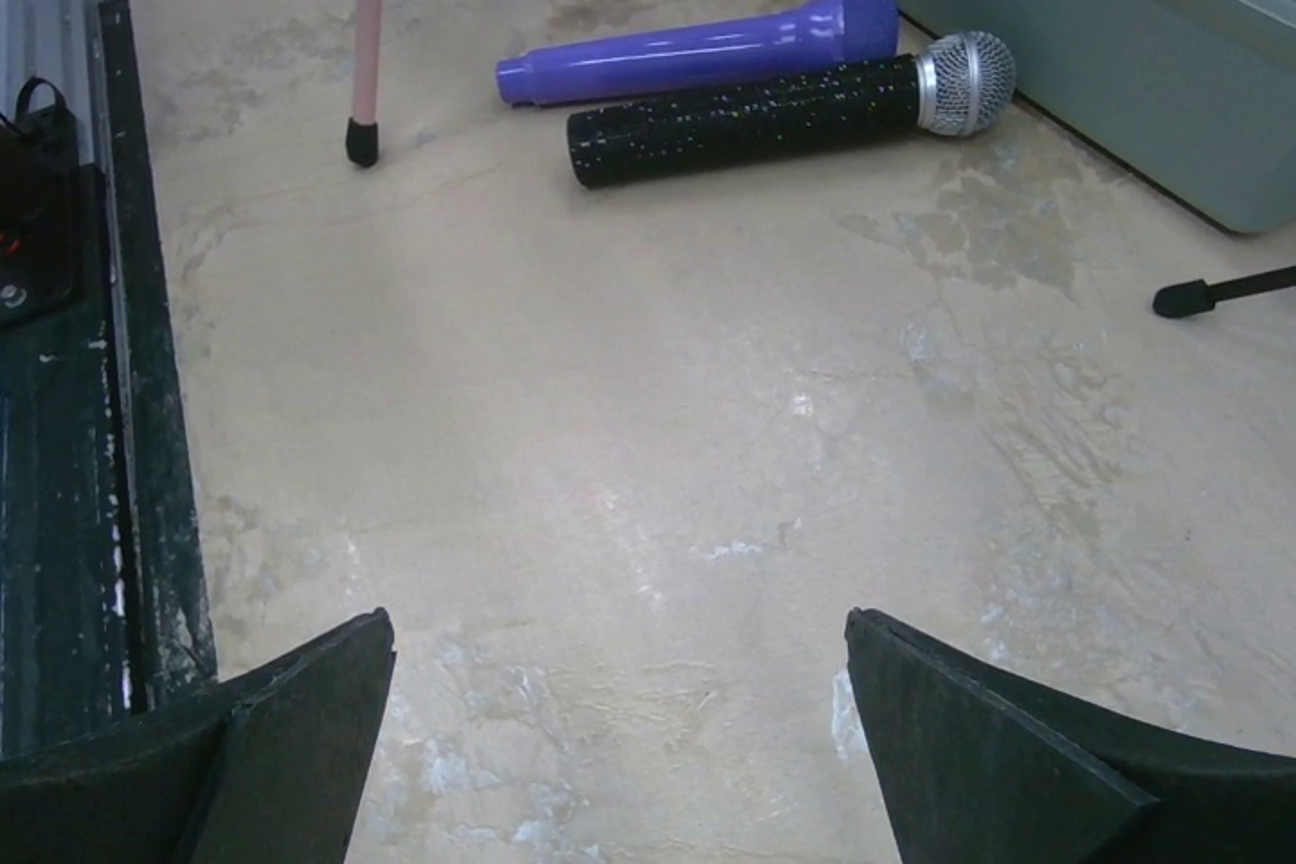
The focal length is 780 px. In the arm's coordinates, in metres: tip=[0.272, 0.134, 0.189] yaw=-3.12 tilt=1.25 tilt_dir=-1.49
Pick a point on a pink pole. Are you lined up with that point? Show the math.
Pink pole: pixel (371, 135)
Where the gripper would land, going straight down: (692, 760)
Error right in the picture: about -0.178 m
Error up in the picture: about 0.358 m
Picture right, in the arm's axes = (cos(yaw), sin(yaw)) = (cos(-3.12), sin(-3.12)) = (-1.000, -0.022)
Picture up, in the arm's axes = (-sin(yaw), cos(yaw)) = (0.022, -1.000)
Move = error right * picture right + error up * picture up = -0.178 * (-1.000, -0.022) + 0.358 * (0.022, -1.000) = (0.186, -0.354) m
New position = tip + move = (0.272, 0.134) + (0.186, -0.354) = (0.458, -0.220) m
Distance to move = sqrt(0.186^2 + (-0.354)^2) = 0.400 m
Lined up (within 0.02 m)? 0.400 >= 0.02, so no
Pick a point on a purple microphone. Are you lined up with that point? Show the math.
Purple microphone: pixel (704, 45)
Where the gripper would land, going straight down: (692, 760)
Error right in the picture: about 0.027 m
Error up in the picture: about 0.375 m
Picture right, in the arm's axes = (cos(yaw), sin(yaw)) = (cos(-3.12), sin(-3.12)) = (-1.000, -0.022)
Picture up, in the arm's axes = (-sin(yaw), cos(yaw)) = (0.022, -1.000)
Move = error right * picture right + error up * picture up = 0.027 * (-1.000, -0.022) + 0.375 * (0.022, -1.000) = (-0.019, -0.376) m
New position = tip + move = (0.272, 0.134) + (-0.019, -0.376) = (0.253, -0.242) m
Distance to move = sqrt((-0.019)^2 + (-0.376)^2) = 0.376 m
Lined up (within 0.02 m)? 0.376 >= 0.02, so no
